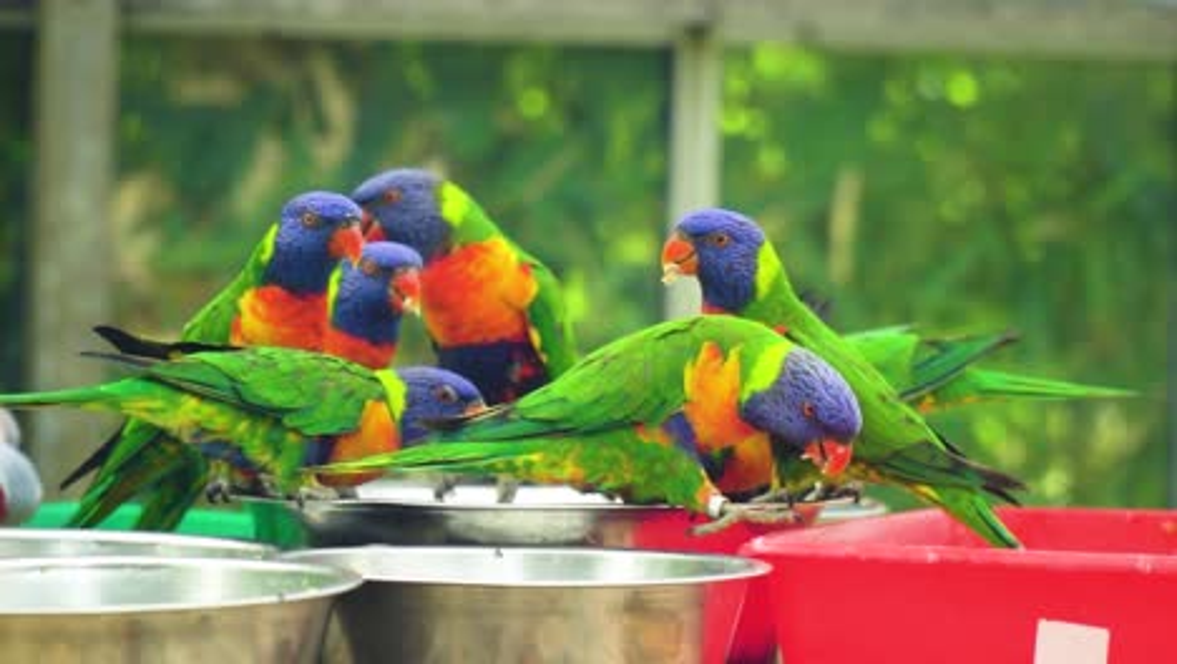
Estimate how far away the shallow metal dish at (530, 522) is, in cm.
523.0
